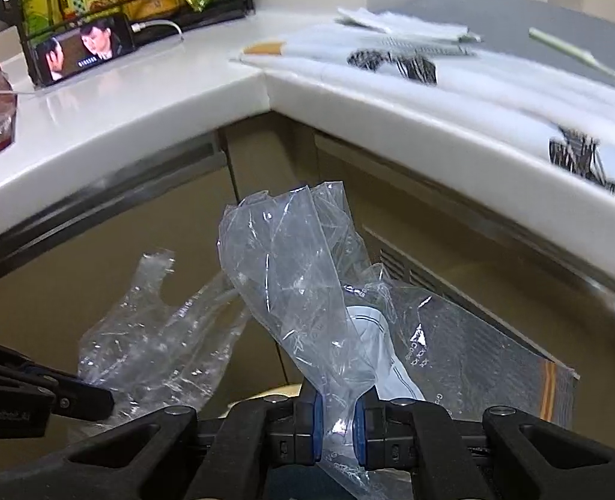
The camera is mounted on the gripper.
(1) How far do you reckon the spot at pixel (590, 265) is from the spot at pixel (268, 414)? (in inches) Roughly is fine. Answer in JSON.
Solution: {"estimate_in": 8}
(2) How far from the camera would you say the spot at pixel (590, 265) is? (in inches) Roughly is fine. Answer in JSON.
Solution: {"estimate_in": 8}
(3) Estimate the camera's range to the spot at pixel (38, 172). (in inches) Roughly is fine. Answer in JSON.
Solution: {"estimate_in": 12}
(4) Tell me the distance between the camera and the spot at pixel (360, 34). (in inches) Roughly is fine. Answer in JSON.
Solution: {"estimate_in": 16}
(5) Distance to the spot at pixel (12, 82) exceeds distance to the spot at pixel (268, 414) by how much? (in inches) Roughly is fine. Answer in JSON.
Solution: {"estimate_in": 22}
